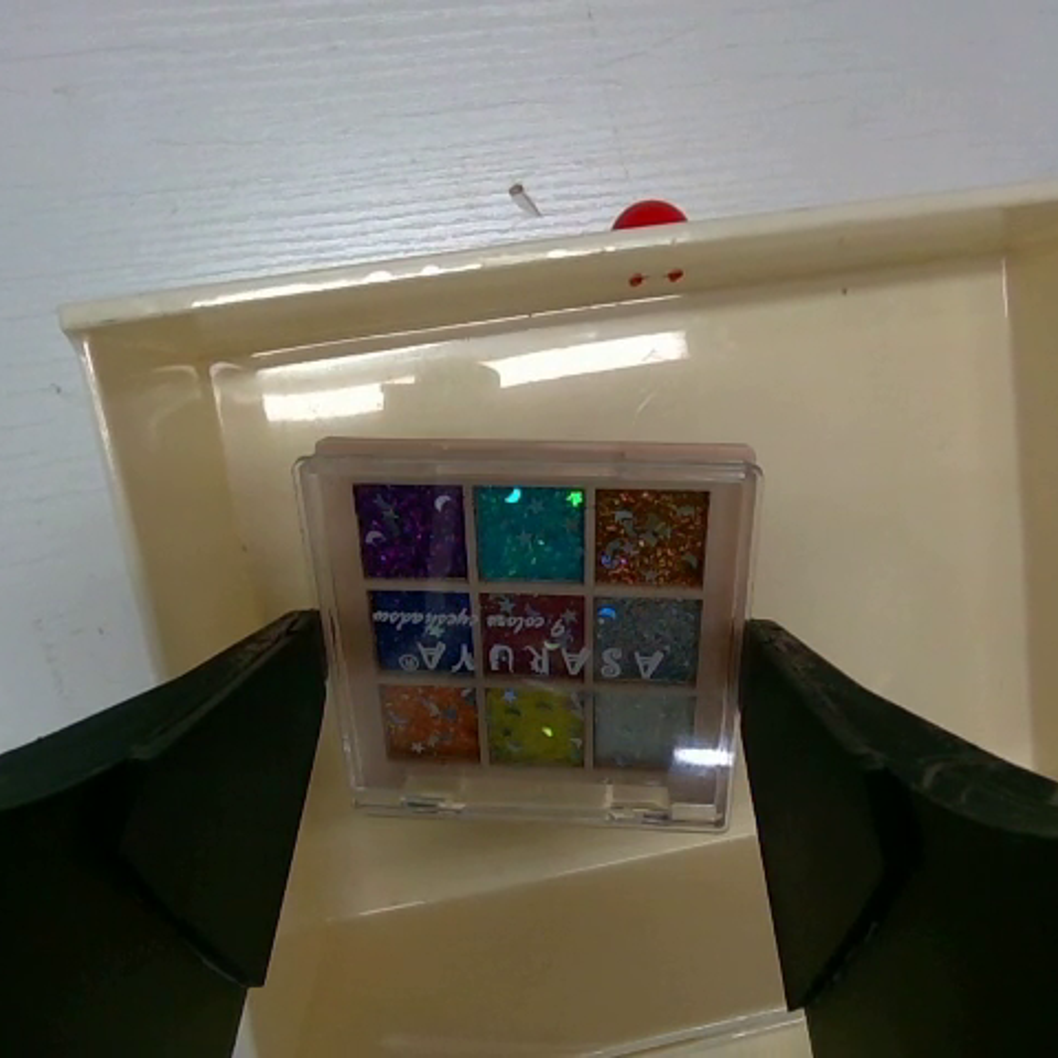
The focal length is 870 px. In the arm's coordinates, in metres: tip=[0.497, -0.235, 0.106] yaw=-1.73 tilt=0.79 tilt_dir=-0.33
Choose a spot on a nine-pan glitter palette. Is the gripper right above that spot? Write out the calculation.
Nine-pan glitter palette: pixel (532, 605)
Going straight down, the gripper lands at: (532, 634)
Offset right in the picture ≈ -0.001 m
Offset up in the picture ≈ 0.007 m
Picture right, in the arm's axes = (cos(yaw), sin(yaw)) = (cos(-1.73), sin(-1.73)) = (-0.159, -0.987)
Picture up, in the arm's axes = (-sin(yaw), cos(yaw)) = (0.987, -0.159)
Move = offset right · picture right + offset up · picture up = -0.001 · (-0.159, -0.987) + 0.007 · (0.987, -0.159) = (0.007, 0.000) m
New position = tip + move = (0.497, -0.235) + (0.007, 0.000) = (0.504, -0.235) m
Length of the move = √(0.007² + 0.000²) = 0.007 m
Lined up (within 0.02 m)? 0.007 < 0.02, so yes
